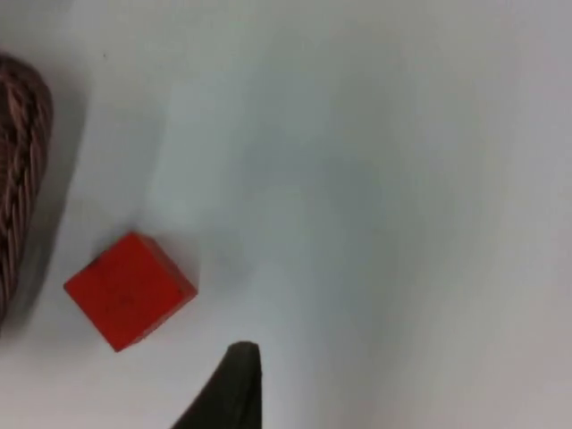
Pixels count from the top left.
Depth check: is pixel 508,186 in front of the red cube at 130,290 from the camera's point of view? No
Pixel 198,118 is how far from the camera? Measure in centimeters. 35.8 cm
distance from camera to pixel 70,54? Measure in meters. 0.362 m
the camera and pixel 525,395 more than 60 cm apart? No
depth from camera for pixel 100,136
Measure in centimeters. 35.6 cm
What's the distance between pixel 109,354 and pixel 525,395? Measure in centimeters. 26.0 cm
